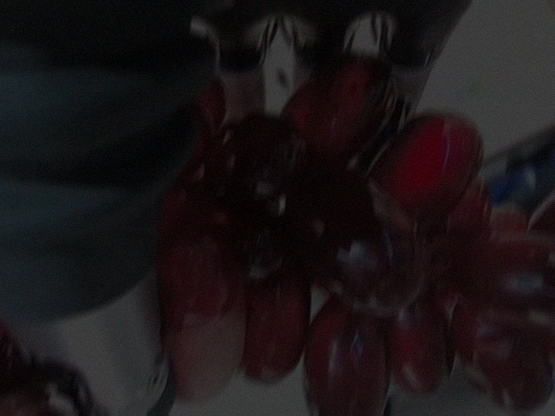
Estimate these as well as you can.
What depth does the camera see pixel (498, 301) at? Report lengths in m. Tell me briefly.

It's 0.094 m away.

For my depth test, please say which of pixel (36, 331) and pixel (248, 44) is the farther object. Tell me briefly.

The farther one is pixel (248, 44).

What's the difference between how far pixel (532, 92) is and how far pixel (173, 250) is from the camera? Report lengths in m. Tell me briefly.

It's 0.292 m deeper.

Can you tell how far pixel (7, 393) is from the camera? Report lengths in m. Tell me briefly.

Somewhere near 0.078 m.

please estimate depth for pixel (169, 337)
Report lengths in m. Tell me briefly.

Roughly 0.087 m from the viewpoint.

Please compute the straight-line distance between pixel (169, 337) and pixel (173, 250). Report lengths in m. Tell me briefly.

~0.020 m

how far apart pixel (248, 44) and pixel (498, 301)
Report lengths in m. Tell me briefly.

About 0.090 m, straight-line.

